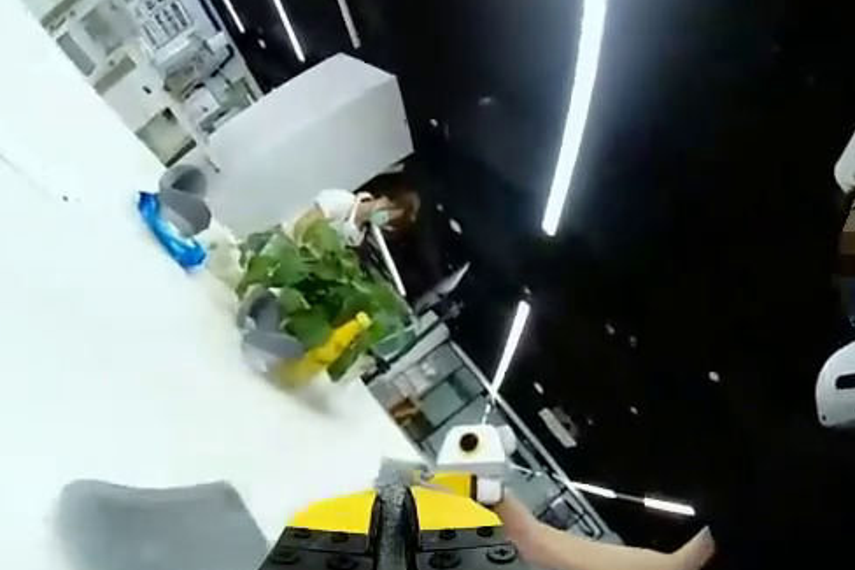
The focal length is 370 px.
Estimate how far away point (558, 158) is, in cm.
209.0
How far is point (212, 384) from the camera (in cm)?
41.2
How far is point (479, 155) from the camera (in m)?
3.236
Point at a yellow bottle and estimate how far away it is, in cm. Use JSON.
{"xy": [298, 372], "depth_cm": 69.2}
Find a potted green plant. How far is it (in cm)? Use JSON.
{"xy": [312, 276], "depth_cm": 70.6}
